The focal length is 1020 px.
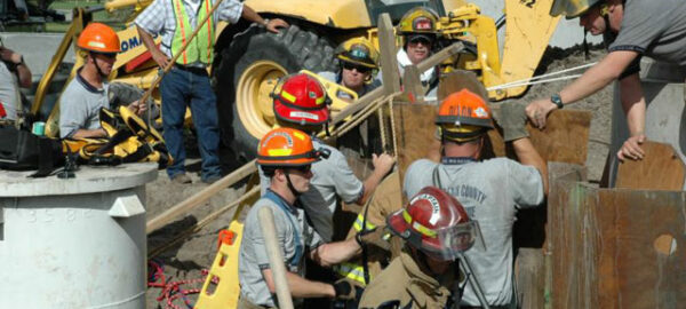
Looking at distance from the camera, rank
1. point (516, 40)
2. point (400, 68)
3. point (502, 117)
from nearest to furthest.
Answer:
point (502, 117) → point (400, 68) → point (516, 40)

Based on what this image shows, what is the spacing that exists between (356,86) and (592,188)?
3486mm

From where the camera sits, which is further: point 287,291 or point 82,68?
point 82,68

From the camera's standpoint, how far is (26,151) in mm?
5152

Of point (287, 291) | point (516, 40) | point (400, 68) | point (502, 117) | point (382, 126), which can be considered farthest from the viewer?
point (516, 40)

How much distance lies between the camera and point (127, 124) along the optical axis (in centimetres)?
673

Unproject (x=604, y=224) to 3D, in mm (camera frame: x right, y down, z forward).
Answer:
(1077, 290, 4223)

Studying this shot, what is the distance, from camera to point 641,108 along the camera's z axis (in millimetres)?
5344

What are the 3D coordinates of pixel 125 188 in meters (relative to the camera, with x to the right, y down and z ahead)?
(-1.10, 0.17, 5.16)

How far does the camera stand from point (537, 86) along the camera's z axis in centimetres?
1071

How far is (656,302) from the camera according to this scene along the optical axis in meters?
4.17

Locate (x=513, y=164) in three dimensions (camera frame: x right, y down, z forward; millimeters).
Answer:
(797, 45, 4777)

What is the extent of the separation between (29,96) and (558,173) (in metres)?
7.80

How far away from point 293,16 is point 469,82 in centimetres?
405

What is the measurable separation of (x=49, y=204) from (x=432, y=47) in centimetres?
440

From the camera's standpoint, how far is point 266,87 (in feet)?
31.4

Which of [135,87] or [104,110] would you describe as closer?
[104,110]

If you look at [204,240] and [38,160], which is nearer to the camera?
[38,160]

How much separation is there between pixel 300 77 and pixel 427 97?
73.0 inches

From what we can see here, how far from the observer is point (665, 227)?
13.5ft

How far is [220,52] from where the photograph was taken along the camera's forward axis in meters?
9.95

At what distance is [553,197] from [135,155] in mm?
2449

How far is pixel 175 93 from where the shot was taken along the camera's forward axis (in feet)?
30.1
